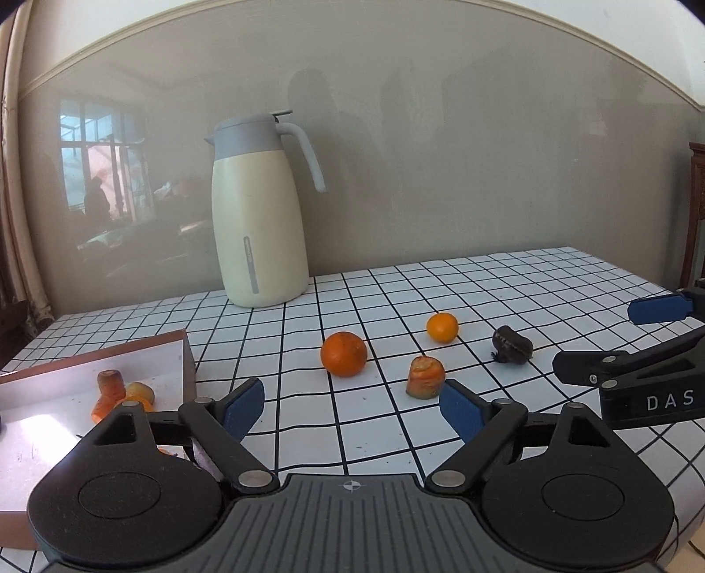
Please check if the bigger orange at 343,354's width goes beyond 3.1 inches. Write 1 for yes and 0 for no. 0
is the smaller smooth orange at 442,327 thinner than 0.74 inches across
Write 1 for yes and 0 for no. 0
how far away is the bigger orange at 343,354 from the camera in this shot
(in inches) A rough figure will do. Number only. 11
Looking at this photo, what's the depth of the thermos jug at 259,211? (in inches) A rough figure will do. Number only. 16
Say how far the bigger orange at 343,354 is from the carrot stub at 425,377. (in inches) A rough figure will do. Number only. 3
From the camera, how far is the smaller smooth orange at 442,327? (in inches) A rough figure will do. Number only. 13
